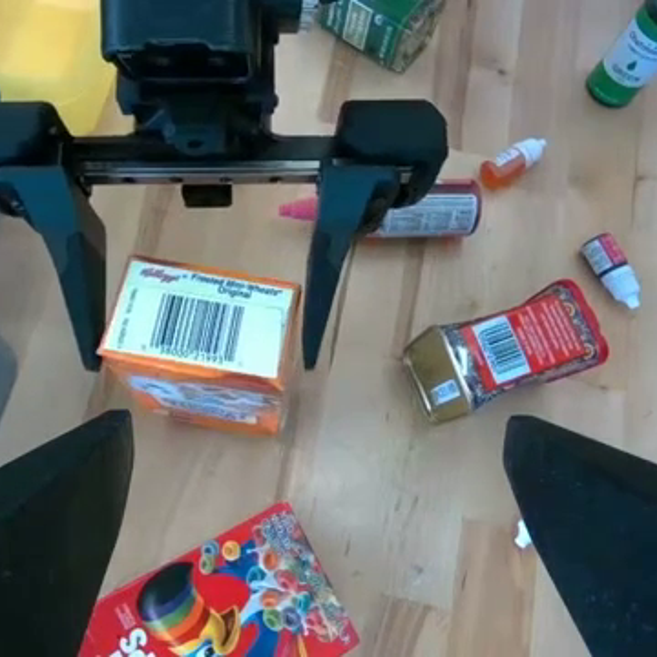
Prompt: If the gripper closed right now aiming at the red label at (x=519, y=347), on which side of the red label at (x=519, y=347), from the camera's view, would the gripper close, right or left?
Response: left

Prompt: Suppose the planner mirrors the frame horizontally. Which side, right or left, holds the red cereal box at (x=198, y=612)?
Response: right

